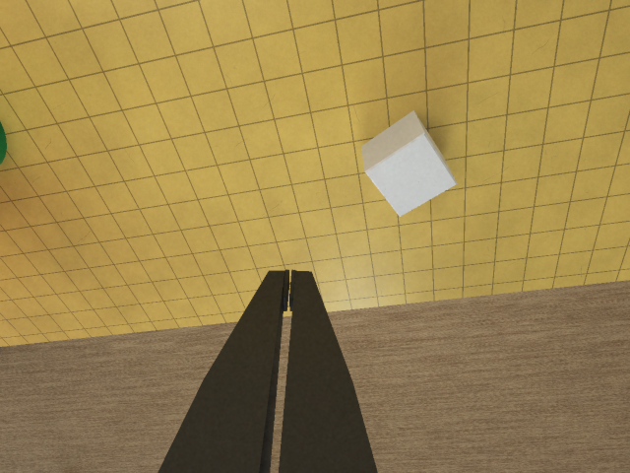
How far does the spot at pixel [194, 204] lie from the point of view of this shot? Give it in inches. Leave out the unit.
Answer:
13
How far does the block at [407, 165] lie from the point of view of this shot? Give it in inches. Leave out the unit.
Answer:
10
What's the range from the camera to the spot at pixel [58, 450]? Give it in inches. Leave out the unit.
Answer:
86
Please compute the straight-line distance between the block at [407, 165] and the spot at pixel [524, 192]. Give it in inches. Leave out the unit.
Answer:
5
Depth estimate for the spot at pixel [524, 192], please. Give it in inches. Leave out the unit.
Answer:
12
